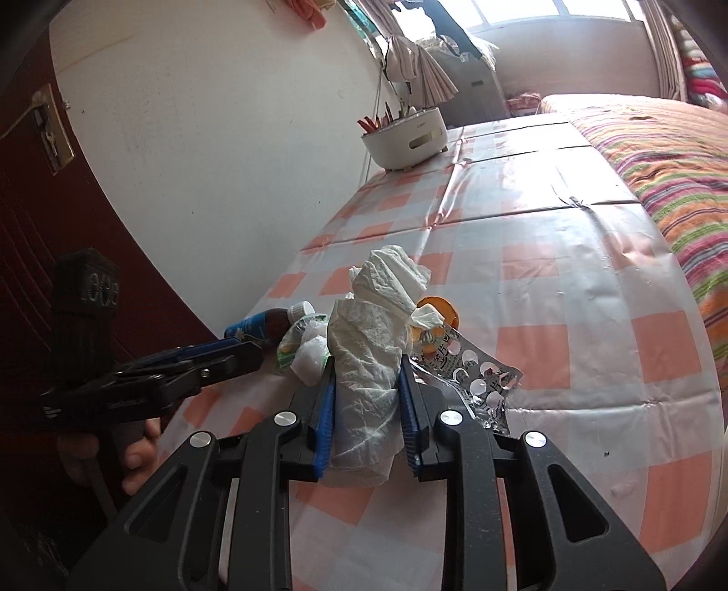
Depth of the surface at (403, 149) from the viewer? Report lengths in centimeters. 58.4 centimeters
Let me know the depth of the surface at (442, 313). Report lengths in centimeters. 19.8 centimeters
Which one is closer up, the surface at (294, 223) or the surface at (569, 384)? the surface at (569, 384)
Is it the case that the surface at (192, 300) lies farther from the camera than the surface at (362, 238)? yes
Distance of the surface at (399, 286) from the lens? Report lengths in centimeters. 11.7 centimeters
